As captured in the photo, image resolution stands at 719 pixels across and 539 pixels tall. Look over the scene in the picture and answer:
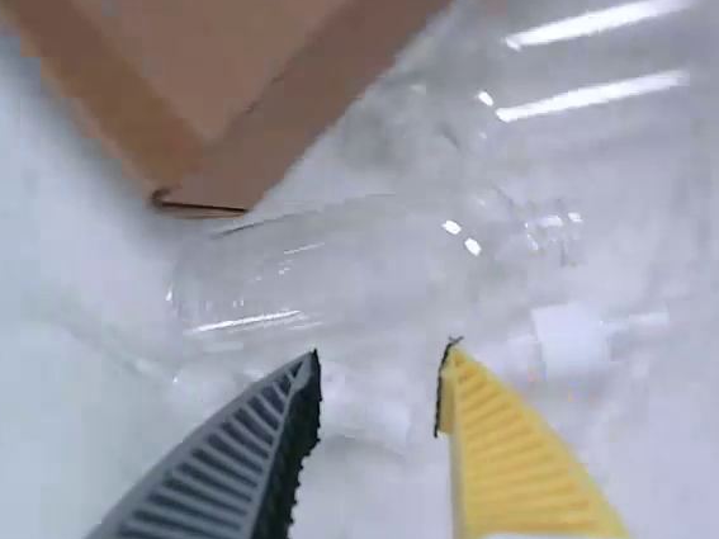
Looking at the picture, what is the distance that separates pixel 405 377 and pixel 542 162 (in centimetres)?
8.3

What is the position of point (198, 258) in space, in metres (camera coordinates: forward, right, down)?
(0.212, -0.059, -0.004)

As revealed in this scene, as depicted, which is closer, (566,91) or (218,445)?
(218,445)

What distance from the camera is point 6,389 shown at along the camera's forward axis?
9.10 inches

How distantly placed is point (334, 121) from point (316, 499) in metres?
0.130

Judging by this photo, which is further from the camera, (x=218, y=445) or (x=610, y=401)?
(x=610, y=401)

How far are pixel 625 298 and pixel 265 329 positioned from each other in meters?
0.120

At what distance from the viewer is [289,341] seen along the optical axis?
0.203 meters

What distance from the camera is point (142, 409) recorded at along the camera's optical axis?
0.705ft

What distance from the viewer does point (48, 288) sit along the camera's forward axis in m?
0.227

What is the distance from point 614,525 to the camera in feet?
0.271

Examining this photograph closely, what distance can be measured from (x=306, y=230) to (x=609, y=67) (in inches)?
4.34

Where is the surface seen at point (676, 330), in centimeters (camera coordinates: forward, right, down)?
(17.0, 9.5, 1.8)

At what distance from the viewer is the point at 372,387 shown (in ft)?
0.633

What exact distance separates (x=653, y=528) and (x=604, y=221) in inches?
3.65

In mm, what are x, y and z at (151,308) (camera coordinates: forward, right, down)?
(216, -78, 15)

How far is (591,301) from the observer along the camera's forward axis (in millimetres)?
177

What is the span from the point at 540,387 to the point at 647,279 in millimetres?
46

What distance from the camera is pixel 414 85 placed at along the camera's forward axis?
0.195m

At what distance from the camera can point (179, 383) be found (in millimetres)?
213
